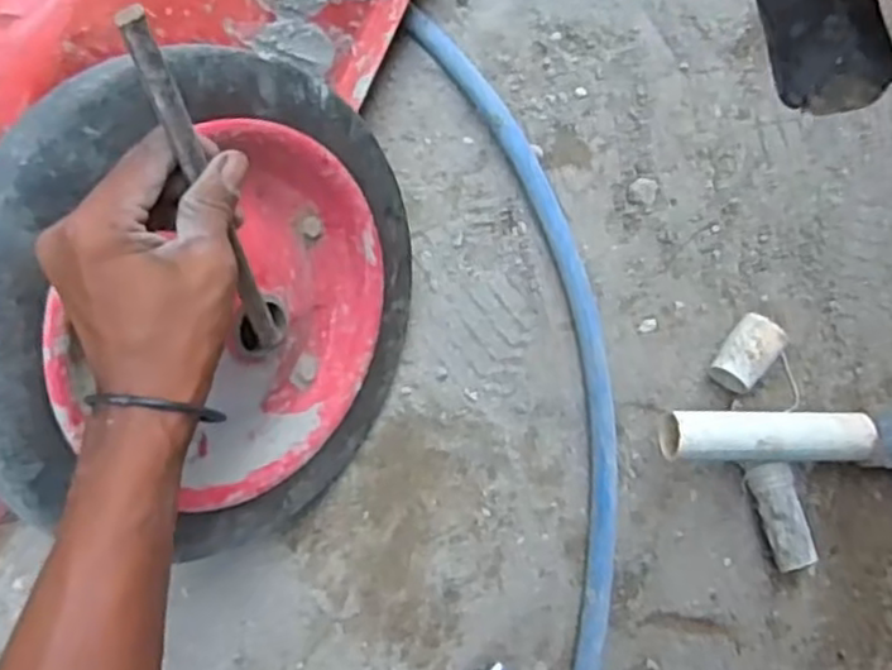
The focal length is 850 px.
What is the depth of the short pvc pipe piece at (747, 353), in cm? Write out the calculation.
Edges: (772, 321), (721, 386)
Real size ≈ 6.0 cm
Apparent size = √((772 − 721)² + (386 − 321)²) = 83 px
Distance from the camera = focal length × real size ÷ apparent size = 850 × 6.0 ÷ 83 = 61.4 cm
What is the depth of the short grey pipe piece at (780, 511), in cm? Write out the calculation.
Edges: (764, 463), (800, 569)
Real size ≈ 7.7 cm
Apparent size = √((800 − 764)² + (569 − 463)²) = 112 px
Distance from the camera = focal length × real size ÷ apparent size = 850 × 7.7 ÷ 112 = 58.4 cm
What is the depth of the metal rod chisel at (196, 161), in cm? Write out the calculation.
Edges: (125, 8), (276, 345)
Real size ≈ 17.5 cm
Apparent size = √((276 − 125)² + (345 − 8)²) = 369 px
Distance from the camera = focal length × real size ÷ apparent size = 850 × 17.5 ÷ 369 = 40.3 cm
